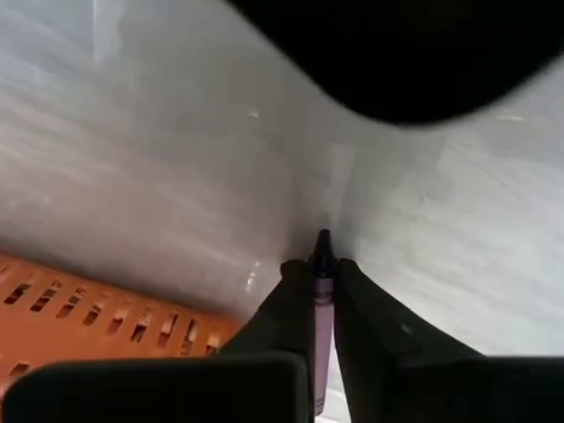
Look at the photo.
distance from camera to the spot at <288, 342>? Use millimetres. About 63 millimetres from the camera.
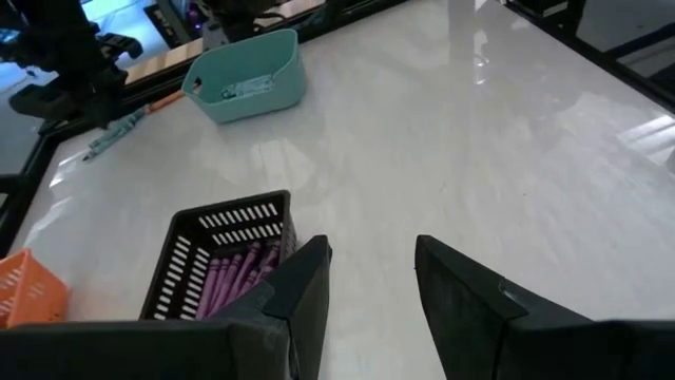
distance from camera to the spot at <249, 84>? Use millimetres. About 511 millimetres from the camera.
